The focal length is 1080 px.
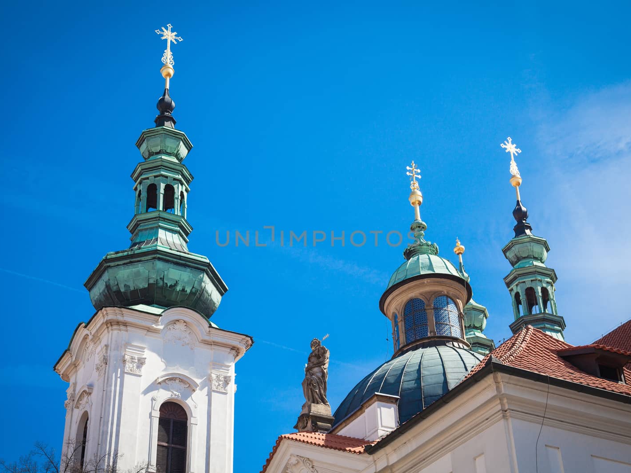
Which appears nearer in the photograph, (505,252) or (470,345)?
(470,345)

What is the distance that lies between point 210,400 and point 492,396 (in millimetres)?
17903

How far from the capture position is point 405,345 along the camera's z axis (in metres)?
31.5

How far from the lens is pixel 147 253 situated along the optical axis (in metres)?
34.4

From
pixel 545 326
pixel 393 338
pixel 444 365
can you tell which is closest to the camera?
pixel 444 365

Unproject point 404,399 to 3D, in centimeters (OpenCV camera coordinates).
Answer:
(213, 388, 2580)

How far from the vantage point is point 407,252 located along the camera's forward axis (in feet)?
117

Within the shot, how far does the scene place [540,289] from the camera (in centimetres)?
3999

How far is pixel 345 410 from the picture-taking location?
27.1 m

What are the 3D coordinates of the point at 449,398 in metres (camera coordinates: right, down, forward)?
(2.09, 2.53, 16.87)

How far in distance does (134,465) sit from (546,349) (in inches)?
607

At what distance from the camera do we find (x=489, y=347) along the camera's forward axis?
41.6m

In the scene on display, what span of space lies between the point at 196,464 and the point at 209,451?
24.6 inches

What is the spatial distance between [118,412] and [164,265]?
5541 mm

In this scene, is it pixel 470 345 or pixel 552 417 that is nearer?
pixel 552 417

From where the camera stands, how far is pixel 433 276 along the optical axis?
3306cm

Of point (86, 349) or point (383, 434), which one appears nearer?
point (383, 434)

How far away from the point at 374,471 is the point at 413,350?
480 inches

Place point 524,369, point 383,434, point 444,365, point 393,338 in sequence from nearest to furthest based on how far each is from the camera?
1. point 524,369
2. point 383,434
3. point 444,365
4. point 393,338

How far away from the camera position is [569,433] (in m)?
16.4

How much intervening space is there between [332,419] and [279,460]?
2540 mm

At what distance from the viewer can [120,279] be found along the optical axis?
34379 millimetres

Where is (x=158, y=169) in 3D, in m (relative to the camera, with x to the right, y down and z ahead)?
(-5.48, -2.36, 37.88)
